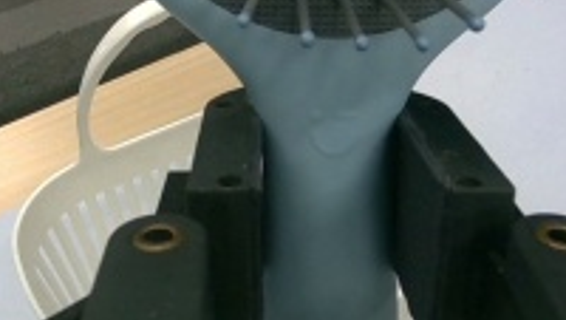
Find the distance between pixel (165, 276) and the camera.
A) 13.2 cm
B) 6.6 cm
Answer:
B) 6.6 cm
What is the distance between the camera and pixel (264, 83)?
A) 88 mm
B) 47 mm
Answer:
A) 88 mm
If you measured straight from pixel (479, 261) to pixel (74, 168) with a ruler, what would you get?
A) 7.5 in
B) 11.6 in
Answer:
A) 7.5 in
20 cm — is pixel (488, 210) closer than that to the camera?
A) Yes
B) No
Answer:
A) Yes
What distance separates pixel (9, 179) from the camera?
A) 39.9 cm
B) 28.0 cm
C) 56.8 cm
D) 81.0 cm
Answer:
A) 39.9 cm
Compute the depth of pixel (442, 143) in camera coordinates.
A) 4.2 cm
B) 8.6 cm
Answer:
B) 8.6 cm
